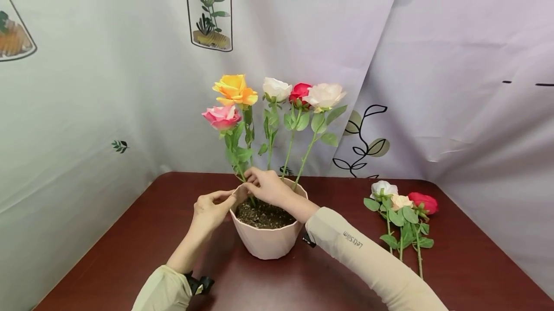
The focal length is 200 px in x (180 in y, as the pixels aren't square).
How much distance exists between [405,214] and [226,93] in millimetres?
572

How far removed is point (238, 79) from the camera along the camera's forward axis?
0.39 m

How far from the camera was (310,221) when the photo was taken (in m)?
0.34

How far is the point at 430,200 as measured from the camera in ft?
1.84

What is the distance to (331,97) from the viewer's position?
40.4 cm

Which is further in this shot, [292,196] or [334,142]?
[334,142]

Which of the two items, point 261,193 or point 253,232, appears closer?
point 253,232

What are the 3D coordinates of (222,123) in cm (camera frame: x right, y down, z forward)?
(-10.9, -6.7, 36.9)

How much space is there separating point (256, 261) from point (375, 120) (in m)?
0.55

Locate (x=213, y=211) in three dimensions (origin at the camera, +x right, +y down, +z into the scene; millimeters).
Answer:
(-127, 115, 372)

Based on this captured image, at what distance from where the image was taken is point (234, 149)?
42.6 centimetres

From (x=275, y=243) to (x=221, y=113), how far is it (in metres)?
0.30

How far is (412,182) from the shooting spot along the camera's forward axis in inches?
29.06

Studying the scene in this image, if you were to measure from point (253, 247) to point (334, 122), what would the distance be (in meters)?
0.41

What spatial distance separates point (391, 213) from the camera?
0.55 m

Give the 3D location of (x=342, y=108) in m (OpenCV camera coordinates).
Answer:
(0.131, -0.111, 0.421)

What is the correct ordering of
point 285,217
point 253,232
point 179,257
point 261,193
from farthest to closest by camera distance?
1. point 285,217
2. point 261,193
3. point 253,232
4. point 179,257

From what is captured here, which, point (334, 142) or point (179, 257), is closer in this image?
point (179, 257)

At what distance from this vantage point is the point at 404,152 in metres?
0.64

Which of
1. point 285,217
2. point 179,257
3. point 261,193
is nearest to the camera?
point 179,257

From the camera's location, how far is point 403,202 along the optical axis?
0.57 meters

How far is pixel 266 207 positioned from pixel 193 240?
182mm

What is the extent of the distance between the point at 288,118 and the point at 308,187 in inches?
13.10
